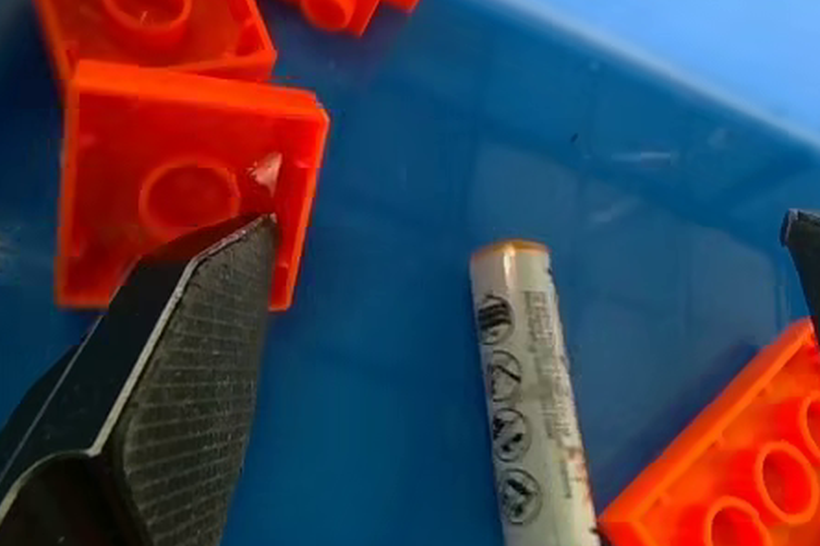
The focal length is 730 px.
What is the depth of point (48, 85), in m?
0.12
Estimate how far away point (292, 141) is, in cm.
10.5
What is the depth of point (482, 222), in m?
0.15
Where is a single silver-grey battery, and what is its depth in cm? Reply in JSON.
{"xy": [530, 401], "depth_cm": 12.3}
